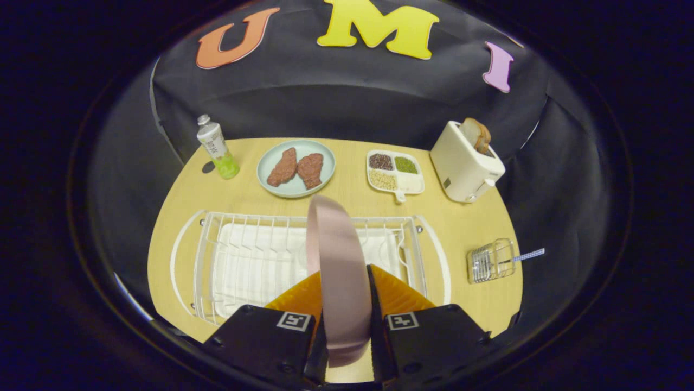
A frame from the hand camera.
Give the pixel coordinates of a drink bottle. (217,148)
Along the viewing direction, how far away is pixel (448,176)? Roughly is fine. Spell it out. Forty-three centimetres
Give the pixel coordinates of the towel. Not in frame
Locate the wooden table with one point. (461,228)
